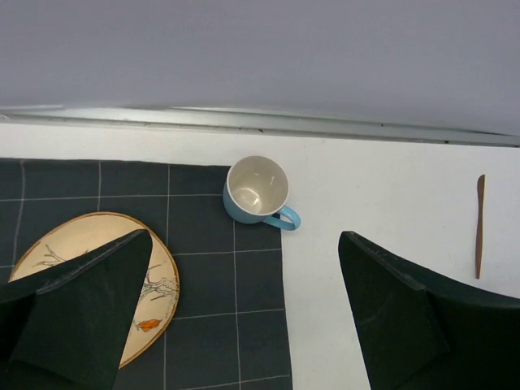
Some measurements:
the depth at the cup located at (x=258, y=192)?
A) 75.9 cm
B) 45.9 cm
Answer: B)
